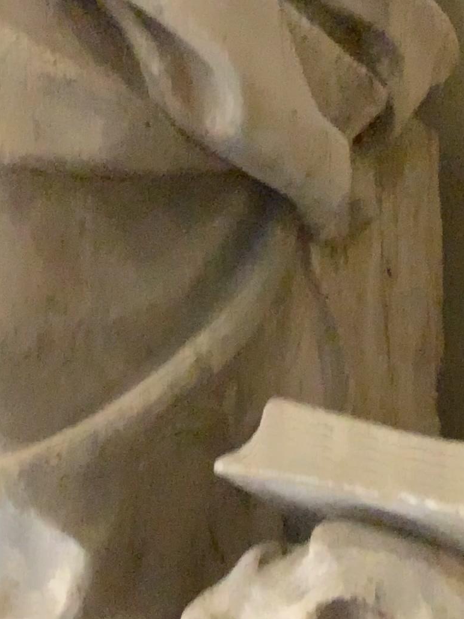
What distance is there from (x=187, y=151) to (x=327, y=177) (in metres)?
0.19

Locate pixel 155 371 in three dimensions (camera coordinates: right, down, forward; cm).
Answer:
(-9, 8, 119)

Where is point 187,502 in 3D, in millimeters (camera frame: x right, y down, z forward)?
(-59, 259, 1297)

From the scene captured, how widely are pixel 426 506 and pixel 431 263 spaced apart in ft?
2.48

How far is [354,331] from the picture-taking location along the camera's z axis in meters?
1.49

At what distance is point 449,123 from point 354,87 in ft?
2.19

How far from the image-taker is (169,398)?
1176 millimetres

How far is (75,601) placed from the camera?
1162 millimetres

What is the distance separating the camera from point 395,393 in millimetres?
1526

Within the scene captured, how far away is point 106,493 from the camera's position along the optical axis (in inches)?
45.0

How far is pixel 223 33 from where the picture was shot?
1157 millimetres

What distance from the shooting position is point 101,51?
115 cm

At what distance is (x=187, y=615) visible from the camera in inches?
44.1

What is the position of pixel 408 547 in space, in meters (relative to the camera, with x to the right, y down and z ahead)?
(0.19, 0.25, 1.01)

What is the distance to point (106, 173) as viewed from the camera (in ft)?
3.90
